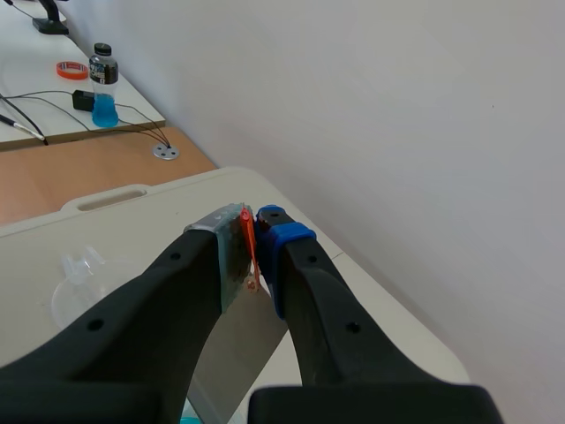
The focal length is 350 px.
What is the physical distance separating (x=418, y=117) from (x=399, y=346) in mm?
368

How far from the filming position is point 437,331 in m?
0.685

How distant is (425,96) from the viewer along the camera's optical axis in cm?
55.9

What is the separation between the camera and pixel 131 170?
90.9 cm

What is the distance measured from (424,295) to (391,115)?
0.354m

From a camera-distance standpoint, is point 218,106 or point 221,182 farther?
point 218,106

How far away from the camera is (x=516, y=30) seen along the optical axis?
1.487ft

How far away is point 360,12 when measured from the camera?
588mm

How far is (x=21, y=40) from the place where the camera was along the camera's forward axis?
119.0cm

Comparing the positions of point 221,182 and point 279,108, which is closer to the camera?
point 221,182

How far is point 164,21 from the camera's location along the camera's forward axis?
0.975 metres

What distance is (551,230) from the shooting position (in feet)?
1.633

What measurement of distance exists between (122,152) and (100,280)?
68.3cm

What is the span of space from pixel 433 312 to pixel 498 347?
0.121 m

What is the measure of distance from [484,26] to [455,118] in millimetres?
130

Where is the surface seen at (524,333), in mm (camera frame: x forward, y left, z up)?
(567, -395, -205)

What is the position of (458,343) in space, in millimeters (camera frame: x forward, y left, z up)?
(660, -330, -257)

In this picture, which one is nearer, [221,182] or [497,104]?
[497,104]

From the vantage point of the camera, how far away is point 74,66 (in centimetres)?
115.8

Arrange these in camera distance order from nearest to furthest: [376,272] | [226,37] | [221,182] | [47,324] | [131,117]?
[47,324] < [221,182] < [376,272] < [226,37] < [131,117]

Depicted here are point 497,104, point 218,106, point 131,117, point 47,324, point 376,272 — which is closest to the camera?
point 47,324

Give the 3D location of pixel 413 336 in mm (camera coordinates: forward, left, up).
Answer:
(514, -188, -190)

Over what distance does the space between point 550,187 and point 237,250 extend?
21.07 inches
